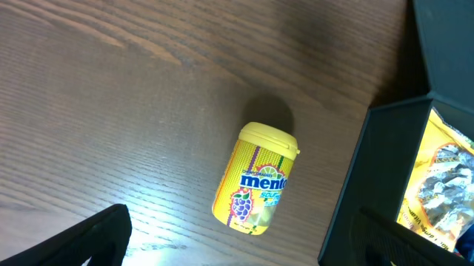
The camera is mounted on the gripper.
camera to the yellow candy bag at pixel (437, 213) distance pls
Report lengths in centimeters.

approx. 20.3 centimeters

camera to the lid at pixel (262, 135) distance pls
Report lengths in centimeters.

approx. 20.4 centimeters

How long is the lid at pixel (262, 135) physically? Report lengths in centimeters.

approx. 5.2 centimeters

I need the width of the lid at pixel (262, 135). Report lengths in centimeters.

approx. 1.8 centimeters

